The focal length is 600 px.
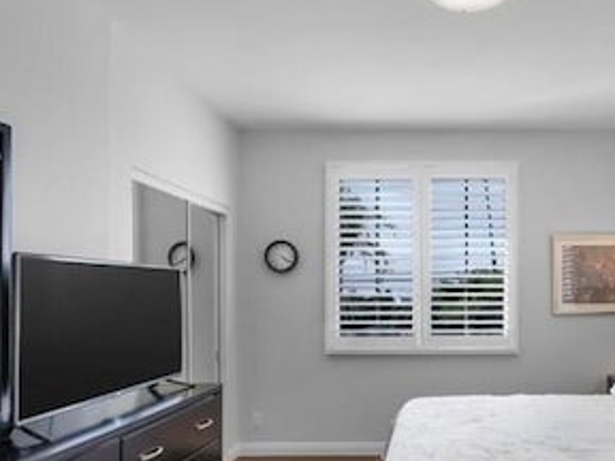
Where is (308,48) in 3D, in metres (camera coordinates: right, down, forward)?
(0.04, -0.94, 3.33)

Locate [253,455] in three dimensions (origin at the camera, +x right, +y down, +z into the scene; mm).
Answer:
(-399, 1793, 4801)

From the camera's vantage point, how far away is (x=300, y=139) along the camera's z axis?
499 centimetres

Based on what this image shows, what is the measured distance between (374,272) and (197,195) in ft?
4.74

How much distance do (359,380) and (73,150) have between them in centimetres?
271

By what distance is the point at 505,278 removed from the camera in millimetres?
4528

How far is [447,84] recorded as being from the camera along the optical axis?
370 centimetres

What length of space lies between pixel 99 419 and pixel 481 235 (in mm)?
3120

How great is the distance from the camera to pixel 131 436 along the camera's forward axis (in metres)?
2.38

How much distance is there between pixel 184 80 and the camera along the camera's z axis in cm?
400

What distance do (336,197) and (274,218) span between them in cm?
53

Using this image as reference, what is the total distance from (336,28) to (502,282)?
2442 mm

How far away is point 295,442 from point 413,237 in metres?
1.88

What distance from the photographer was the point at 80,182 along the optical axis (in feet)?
9.82

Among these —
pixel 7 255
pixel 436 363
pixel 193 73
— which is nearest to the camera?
pixel 7 255

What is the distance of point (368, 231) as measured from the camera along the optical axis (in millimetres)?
4804

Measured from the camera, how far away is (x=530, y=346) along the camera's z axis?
14.5 feet

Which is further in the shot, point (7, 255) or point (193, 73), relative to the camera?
point (193, 73)

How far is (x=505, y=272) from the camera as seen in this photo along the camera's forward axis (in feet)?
14.9

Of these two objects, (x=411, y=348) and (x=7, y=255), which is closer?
(x=7, y=255)

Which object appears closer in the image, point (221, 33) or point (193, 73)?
point (221, 33)

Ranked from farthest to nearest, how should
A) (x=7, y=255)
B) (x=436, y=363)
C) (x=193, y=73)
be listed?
(x=436, y=363), (x=193, y=73), (x=7, y=255)

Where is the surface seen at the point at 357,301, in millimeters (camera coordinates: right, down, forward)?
(424, 577, 4768)
